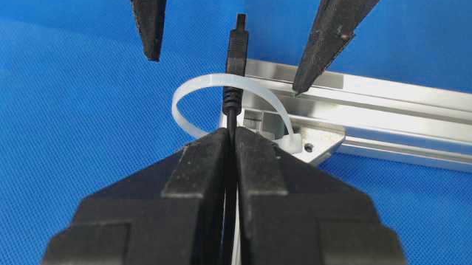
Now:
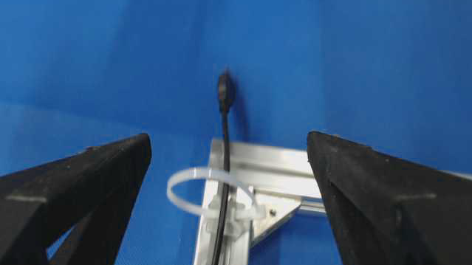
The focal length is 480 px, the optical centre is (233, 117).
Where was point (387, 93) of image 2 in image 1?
[445, 14]
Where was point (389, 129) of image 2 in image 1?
[448, 56]
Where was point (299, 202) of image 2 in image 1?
[342, 136]
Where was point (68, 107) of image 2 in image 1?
[53, 20]
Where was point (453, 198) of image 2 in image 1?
on the gripper
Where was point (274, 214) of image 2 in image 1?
[310, 149]
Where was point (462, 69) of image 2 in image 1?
out of view
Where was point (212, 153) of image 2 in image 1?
hidden
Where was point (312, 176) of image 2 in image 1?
[359, 103]
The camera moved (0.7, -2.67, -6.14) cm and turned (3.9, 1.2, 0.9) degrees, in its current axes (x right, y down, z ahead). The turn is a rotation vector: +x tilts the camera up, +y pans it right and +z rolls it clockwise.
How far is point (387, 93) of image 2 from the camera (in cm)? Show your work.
Match in image 1: (445, 14)
Lens distortion: small
Corrected for the turn = (445, 14) rotated by (-3.9, -1.2, -0.9) degrees = (429, 45)
Parallax in y = 45 − 93 = -48 px
Pixels from centre = 45 − 117 = -72 px
Depth = (focal length × move down − pixels from centre × move ahead) ÷ parallax = (480 × (-2.67) − (-72) × (-6.14)) ÷ (-48) = (-1281.6 − 442.08) ÷ (-48) = -1723.68 ÷ (-48) = 35.9 cm
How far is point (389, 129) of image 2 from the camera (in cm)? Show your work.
Match in image 1: (448, 56)
Lens distortion: small
Corrected for the turn = (448, 56) rotated by (-3.9, -1.2, -0.9) degrees = (434, 86)
Parallax in x = 434 − 389 = 45 px
Pixels from centre = 434 − 233 = 201 px
Depth = (focal length × move right − pixels from centre × move ahead) ÷ parallax = (480 × 0.7 − 201 × (-6.14)) ÷ 45 = (336 − (-1234.14)) ÷ 45 = 1570.14 ÷ 45 = 34.9 cm
